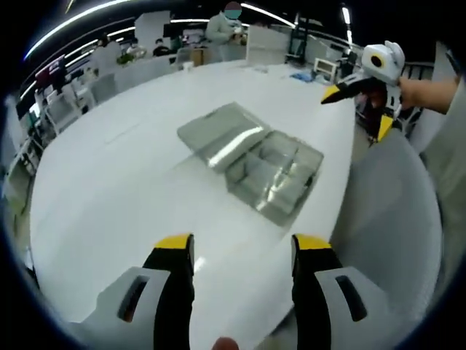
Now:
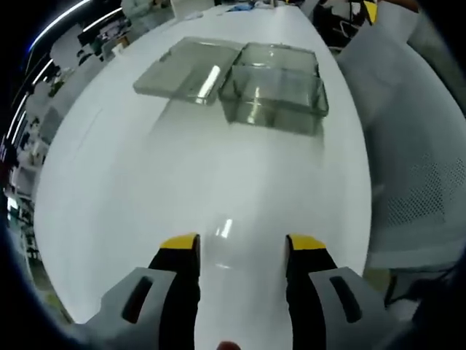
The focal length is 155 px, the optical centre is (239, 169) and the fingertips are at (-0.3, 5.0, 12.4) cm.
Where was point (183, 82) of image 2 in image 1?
[210, 146]
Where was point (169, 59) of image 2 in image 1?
[211, 117]
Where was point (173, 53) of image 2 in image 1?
[217, 114]
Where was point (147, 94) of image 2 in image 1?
[181, 140]
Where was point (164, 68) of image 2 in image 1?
[203, 124]
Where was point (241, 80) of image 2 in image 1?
[250, 165]
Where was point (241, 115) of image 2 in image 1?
[237, 193]
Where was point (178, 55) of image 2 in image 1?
[219, 116]
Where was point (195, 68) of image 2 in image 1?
[225, 134]
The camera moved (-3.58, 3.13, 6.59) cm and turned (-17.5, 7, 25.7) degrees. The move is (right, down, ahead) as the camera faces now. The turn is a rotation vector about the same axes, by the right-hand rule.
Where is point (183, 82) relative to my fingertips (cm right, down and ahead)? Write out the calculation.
Match in image 1: (210, 146)
Lens distortion: too large to triangulate
Depth ~ 16.6 cm
Right of the camera ~ -7.1 cm
Down from the camera ~ -11.0 cm
From the fingertips = (right, down, depth) - fingertips = (-7.1, -11.0, 16.6) - (-0.3, 5.0, 12.4) = (-6.8, -16.0, 4.2) cm
If I closed now, would that point be between the fingertips? no
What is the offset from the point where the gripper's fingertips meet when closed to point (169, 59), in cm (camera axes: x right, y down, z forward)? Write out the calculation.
Match in image 1: (211, 117)
Lens distortion: too large to triangulate
Depth ~ 17.7 cm
Right of the camera ~ -11.0 cm
Down from the camera ~ -17.0 cm
From the fingertips = (right, down, depth) - fingertips = (-11.0, -17.0, 17.7) - (-0.3, 5.0, 12.4) = (-10.7, -22.0, 5.3) cm
If I closed now, would that point be between the fingertips? no
